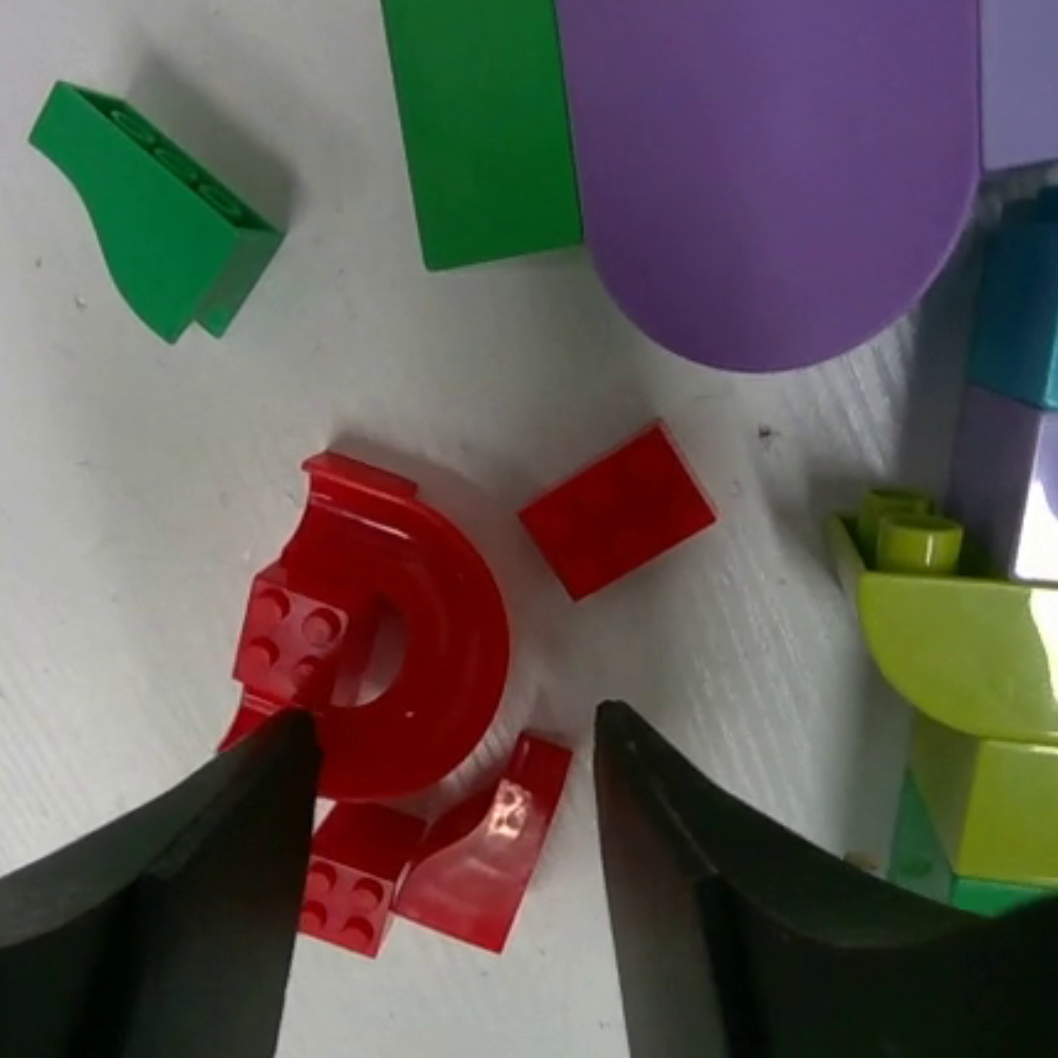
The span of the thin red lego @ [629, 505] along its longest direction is 23 millimetres.
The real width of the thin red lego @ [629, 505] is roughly 15 millimetres.
